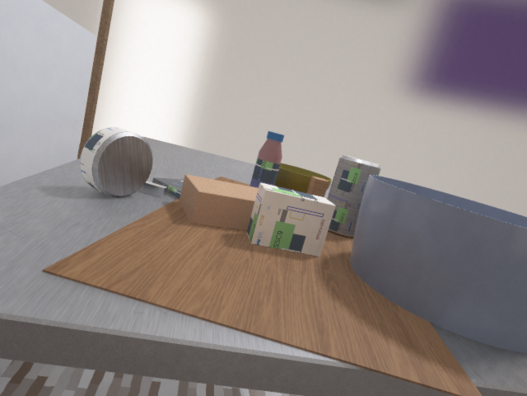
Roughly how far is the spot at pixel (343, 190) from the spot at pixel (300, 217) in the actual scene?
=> roughly 15.9 cm
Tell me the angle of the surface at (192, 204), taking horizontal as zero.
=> roughly 89 degrees
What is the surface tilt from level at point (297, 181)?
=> roughly 79 degrees
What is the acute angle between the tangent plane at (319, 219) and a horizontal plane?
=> roughly 90 degrees
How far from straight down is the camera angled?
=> roughly 79 degrees
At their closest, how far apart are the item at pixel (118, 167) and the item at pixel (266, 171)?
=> roughly 20.7 cm
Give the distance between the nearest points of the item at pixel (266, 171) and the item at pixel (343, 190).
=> roughly 10.5 cm
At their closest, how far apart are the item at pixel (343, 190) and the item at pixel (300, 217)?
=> roughly 10.3 cm
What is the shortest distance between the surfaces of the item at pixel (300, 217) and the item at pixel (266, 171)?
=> roughly 19.0 cm
